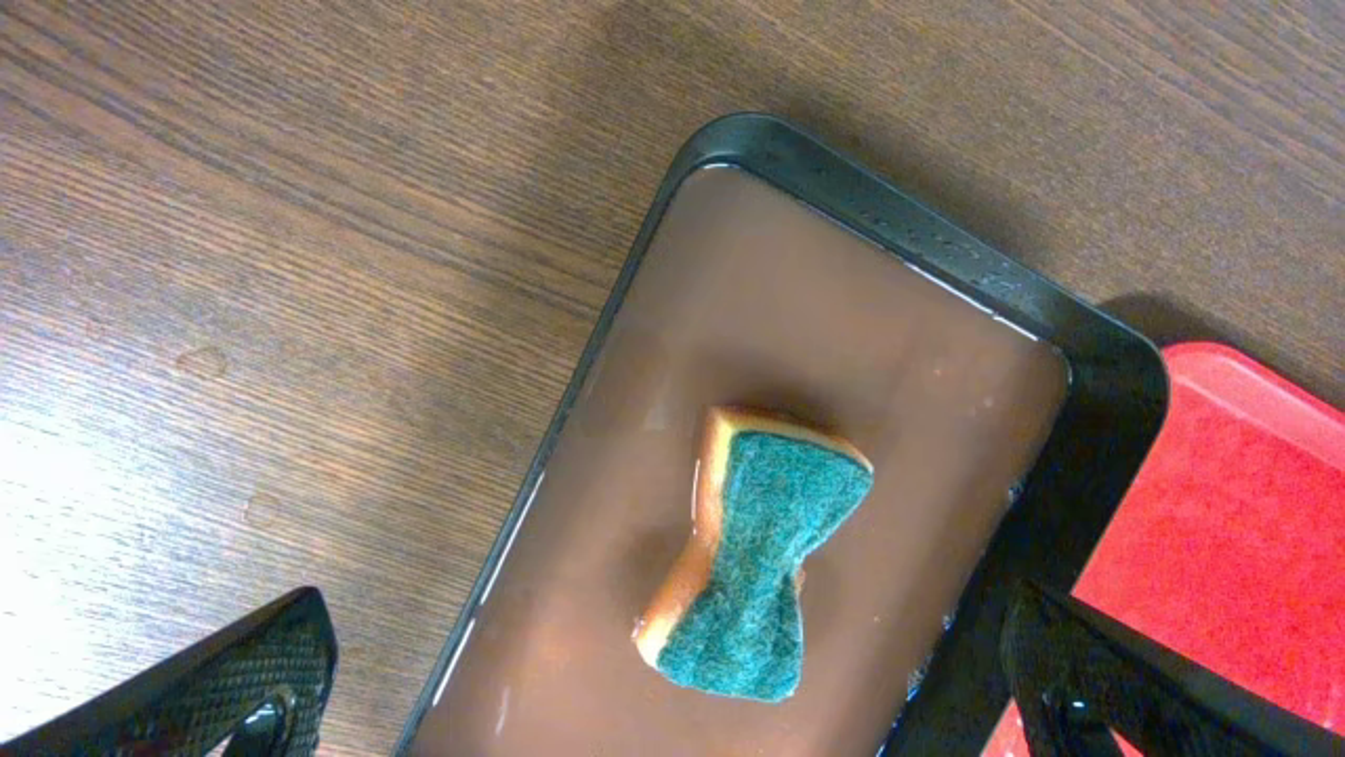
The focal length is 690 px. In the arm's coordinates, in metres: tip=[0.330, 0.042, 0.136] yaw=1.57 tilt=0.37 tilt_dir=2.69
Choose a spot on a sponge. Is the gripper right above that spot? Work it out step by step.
Sponge: pixel (782, 474)
Where the gripper would land: (605, 426)
Gap right in the image ≈ 0.055 m
Gap up in the image ≈ -0.012 m
Image right, in the arm's axes = (cos(yaw), sin(yaw)) = (cos(1.57), sin(1.57)) = (0.001, 1.000)
Image up, in the arm's axes = (-sin(yaw), cos(yaw)) = (-1.000, 0.001)
Move = gap right × image right + gap up × image up = 0.055 × (0.001, 1.000) + (-0.012) × (-1.000, 0.001) = (0.012, 0.055) m
Goal = tip + move = (0.330, 0.042) + (0.012, 0.055) = (0.342, 0.097) m
Distance to move = √(0.012² + 0.055²) = 0.056 m
Lined up (within 0.02 m)? 0.056 ≥ 0.02, so no
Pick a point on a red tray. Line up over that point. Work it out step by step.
Red tray: pixel (1215, 566)
Where the gripper would land: (605, 426)
Gap right in the image ≈ 0.261 m
Gap up in the image ≈ -0.069 m
Image right, in the arm's axes = (cos(yaw), sin(yaw)) = (cos(1.57), sin(1.57)) = (0.001, 1.000)
Image up, in the arm's axes = (-sin(yaw), cos(yaw)) = (-1.000, 0.001)
Move = gap right × image right + gap up × image up = 0.261 × (0.001, 1.000) + (-0.069) × (-1.000, 0.001) = (0.069, 0.261) m
Goal = tip + move = (0.330, 0.042) + (0.069, 0.261) = (0.399, 0.303) m
Distance to move = √(0.069² + 0.261²) = 0.270 m
Lined up before the move (within 0.02 m)? 0.270 ≥ 0.02, so no
